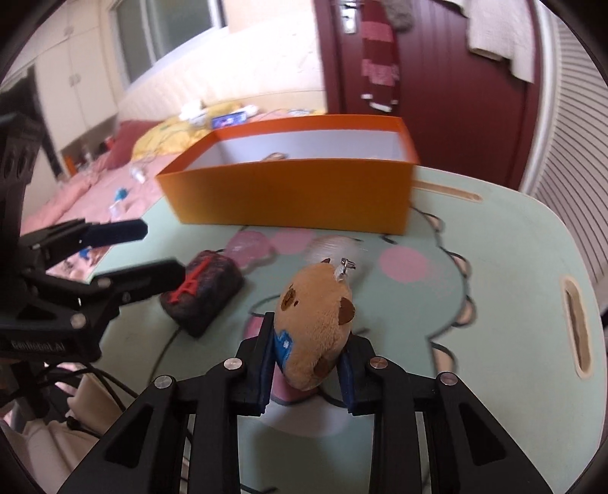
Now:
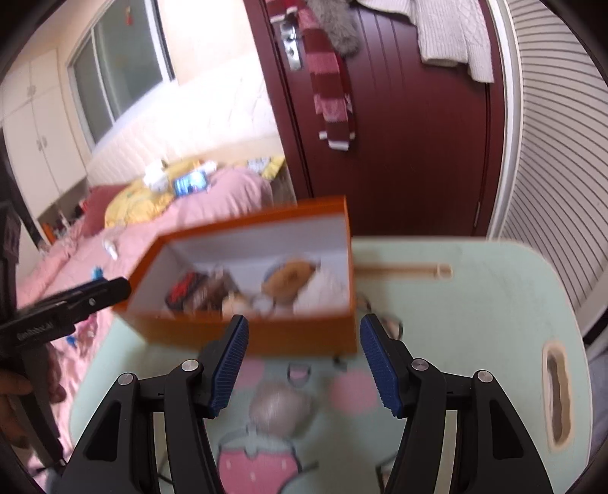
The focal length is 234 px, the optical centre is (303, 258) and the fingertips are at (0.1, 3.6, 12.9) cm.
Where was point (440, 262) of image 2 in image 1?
[473, 192]
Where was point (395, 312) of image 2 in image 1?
[437, 213]
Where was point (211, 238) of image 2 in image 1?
[263, 136]
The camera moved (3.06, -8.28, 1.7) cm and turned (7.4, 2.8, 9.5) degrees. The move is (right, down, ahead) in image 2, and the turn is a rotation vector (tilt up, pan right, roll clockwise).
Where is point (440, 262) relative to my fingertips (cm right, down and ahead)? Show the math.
Match in image 1: (473, 192)
Lens distortion: too large to triangulate
Estimated depth ~ 21.0 cm
Right of the camera ~ 14.0 cm
Down from the camera ~ 0.4 cm
Offset = (right, down, depth) - fingertips = (14.0, 0.4, 21.0) - (0.1, 3.6, 12.9) = (13.9, -3.2, 8.1) cm
Would closing now pinch that exact spot? no
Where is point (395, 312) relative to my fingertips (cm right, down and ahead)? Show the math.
Match in image 1: (437, 213)
Lens distortion: too large to triangulate
Estimated depth ~ 18.5 cm
Right of the camera ~ 7.8 cm
Down from the camera ~ 4.6 cm
Offset = (right, down, depth) - fingertips = (7.8, 4.6, 18.5) - (0.1, 3.6, 12.9) = (7.7, 1.0, 5.6) cm
Would closing now pinch that exact spot? no
